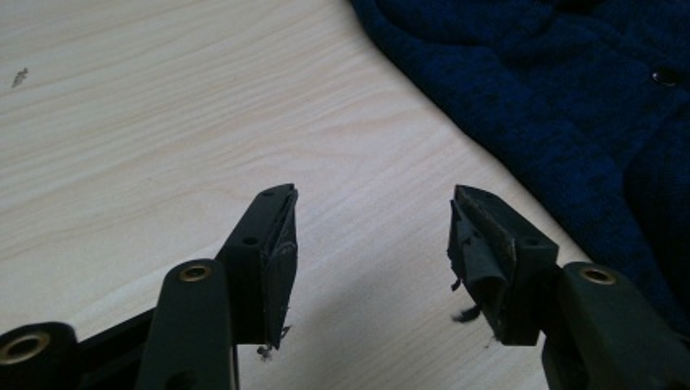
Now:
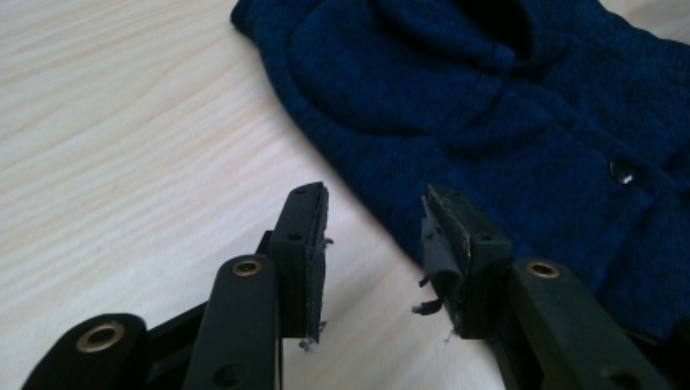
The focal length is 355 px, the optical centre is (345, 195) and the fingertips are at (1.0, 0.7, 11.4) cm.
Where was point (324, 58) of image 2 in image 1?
out of view
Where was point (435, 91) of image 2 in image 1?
[494, 12]
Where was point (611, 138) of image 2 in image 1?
[653, 52]
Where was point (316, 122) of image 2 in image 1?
[393, 33]
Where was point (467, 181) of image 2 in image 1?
[518, 80]
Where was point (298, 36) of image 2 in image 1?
out of view
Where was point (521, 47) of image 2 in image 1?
out of view
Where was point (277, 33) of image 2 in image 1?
out of view
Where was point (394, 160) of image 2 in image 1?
[457, 60]
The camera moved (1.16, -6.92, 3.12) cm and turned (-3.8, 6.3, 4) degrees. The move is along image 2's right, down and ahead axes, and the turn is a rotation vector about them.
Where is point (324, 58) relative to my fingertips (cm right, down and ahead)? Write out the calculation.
Match in image 1: out of view, so can't triangulate
Depth by eye ≈ 16.0 cm
Right of the camera = (x − centre x) × depth ÷ focal length = (324 − 345) × 16.0 ÷ 355 = -0.9 cm
Down from the camera = (y − centre y) × depth ÷ focal length = (58 − 195) × 16.0 ÷ 355 = -6.2 cm
From the fingertips = (right, down, depth) − fingertips = (-0.9, -6.2, 16.0) − (1.0, 0.7, 11.4) = (-1.9, -6.9, 4.6) cm
Between the fingers? no
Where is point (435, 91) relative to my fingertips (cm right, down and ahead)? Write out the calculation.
Match in image 1: (494, 12)
Lens distortion: small
With the camera's turn undone = (494, 12) rotated by (3.8, -6.3, -4) degrees = (441, -20)
Shift in y = -20 − 91 = -111 px
Pixels from centre = -20 − 195 = -215 px
Depth = (focal length × move down − pixels from centre × move ahead) ÷ shift = (355 × (-6.92) − (-215) × 3.12) ÷ (-111) = (-2456.6 − (-670.8)) ÷ (-111) = -1785.8 ÷ (-111) = 16.1 cm
Right of the camera = (x − centre x) × depth ÷ focal length = (435 − 345) × 16.1 ÷ 355 = 4.1 cm
Down from the camera = (y − centre y) × depth ÷ focal length = (91 − 195) × 16.1 ÷ 355 = -4.7 cm
From the fingertips = (right, down, depth) − fingertips = (4.1, -4.7, 16.1) − (1.0, 0.7, 11.4) = (3.1, -5.4, 4.7) cm
Between the fingers? no
